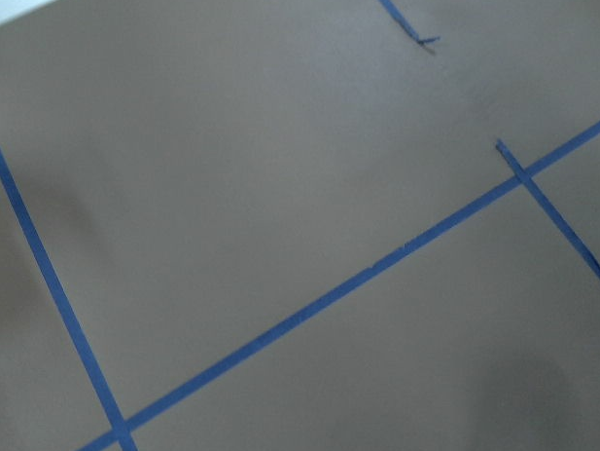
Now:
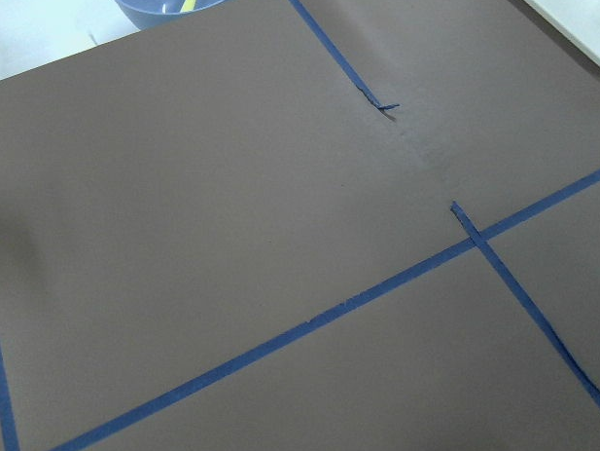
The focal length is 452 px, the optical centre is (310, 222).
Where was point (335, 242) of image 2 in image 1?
[387, 187]
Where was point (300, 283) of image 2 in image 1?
[359, 231]
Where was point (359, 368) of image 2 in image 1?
[423, 306]
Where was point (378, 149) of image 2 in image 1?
[420, 87]
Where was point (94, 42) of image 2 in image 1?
out of view
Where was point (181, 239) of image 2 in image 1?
[234, 193]
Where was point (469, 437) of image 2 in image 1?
[525, 359]
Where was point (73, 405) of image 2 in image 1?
[160, 363]
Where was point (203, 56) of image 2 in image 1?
out of view
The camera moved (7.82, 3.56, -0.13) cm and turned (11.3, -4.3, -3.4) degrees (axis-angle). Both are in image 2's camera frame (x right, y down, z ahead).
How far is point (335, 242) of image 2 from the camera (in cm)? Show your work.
In image 1: (387, 187)
Lens distortion: small
With the camera's turn undone = (387, 187) rotated by (-11.3, 4.3, 3.4) degrees = (422, 282)
Shift in x = 422 - 335 = 87 px
Pixels from centre = 422 - 310 = 112 px
Depth = (focal length · move right - pixels from centre · move ahead) / shift = (452 · 7.82 - 112 · (-0.13)) / 87 = (3534.64 - (-14.56)) / 87 = 3549.2 / 87 = 40.8 cm
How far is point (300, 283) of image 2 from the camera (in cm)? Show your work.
In image 1: (359, 231)
Lens distortion: small
With the camera's turn undone = (359, 231) rotated by (-11.3, 4.3, 3.4) degrees = (392, 326)
Shift in x = 392 - 300 = 92 px
Pixels from centre = 392 - 310 = 82 px
Depth = (focal length · move right - pixels from centre · move ahead) / shift = (452 · 7.82 - 82 · (-0.13)) / 92 = (3534.64 - (-10.66)) / 92 = 3545.3 / 92 = 38.5 cm
